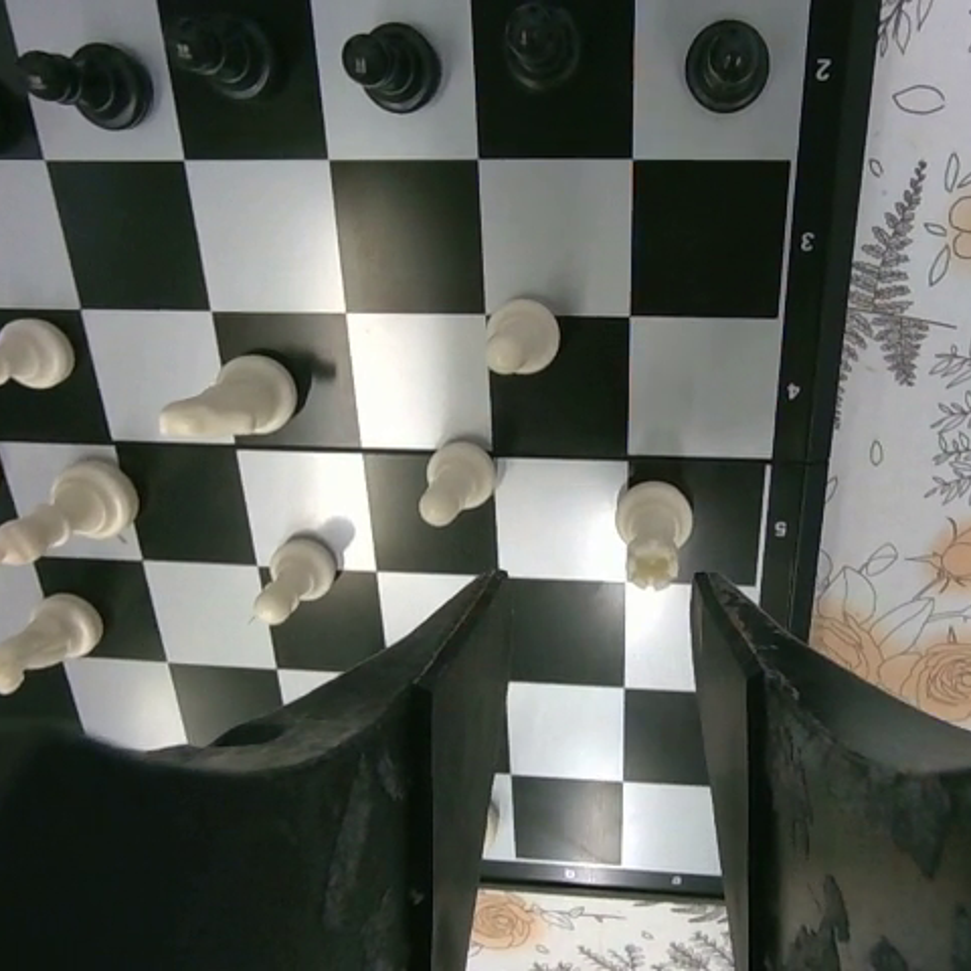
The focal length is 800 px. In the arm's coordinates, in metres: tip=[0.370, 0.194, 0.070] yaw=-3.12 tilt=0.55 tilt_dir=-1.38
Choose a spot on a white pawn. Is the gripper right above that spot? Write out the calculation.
White pawn: at (33, 355)
Where the gripper would land: (613, 526)
Gap right in the picture ≈ -0.130 m
Gap up in the picture ≈ 0.040 m
Picture right, in the arm's axes = (cos(yaw), sin(yaw)) = (cos(-3.12), sin(-3.12)) = (-1.000, -0.022)
Picture up, in the arm's axes = (-sin(yaw), cos(yaw)) = (0.022, -1.000)
Move = gap right × picture right + gap up × picture up = -0.130 × (-1.000, -0.022) + 0.040 × (0.022, -1.000) = (0.131, -0.037) m
Goal = tip + move = (0.370, 0.194) + (0.131, -0.037) = (0.501, 0.157) m
Length of the move = √(0.131² + (-0.037)²) = 0.136 m
Lined up (within 0.02 m)? 0.136 ≥ 0.02, so no
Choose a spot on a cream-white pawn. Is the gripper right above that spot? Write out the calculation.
Cream-white pawn: at (92, 504)
Where the gripper would land: (613, 526)
Gap right in the picture ≈ -0.124 m
Gap up in the picture ≈ 0.005 m
Picture right, in the arm's axes = (cos(yaw), sin(yaw)) = (cos(-3.12), sin(-3.12)) = (-1.000, -0.022)
Picture up, in the arm's axes = (-sin(yaw), cos(yaw)) = (0.022, -1.000)
Move = gap right × picture right + gap up × picture up = -0.124 × (-1.000, -0.022) + 0.005 × (0.022, -1.000) = (0.124, -0.002) m
Goal = tip + move = (0.370, 0.194) + (0.124, -0.002) = (0.494, 0.192) m
Length of the move = √(0.124² + (-0.002)²) = 0.124 m
Lined up (within 0.02 m)? 0.124 ≥ 0.02, so no
